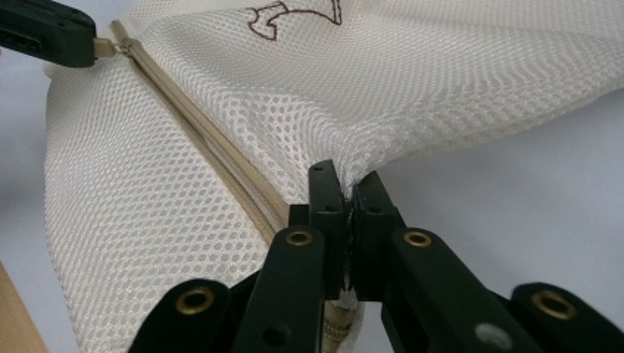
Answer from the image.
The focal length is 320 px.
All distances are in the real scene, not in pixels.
The spot at pixel (x=168, y=147) and the spot at pixel (x=50, y=49) sit about 7.6 cm from each other.
The spot at pixel (x=50, y=49) sits 15.8 cm from the camera.
Compared with the spot at pixel (x=168, y=147), the spot at pixel (x=430, y=68) is farther from the lens by 4.0 cm.
The distance from the camera to the spot at pixel (x=589, y=262) is 15.2 cm.
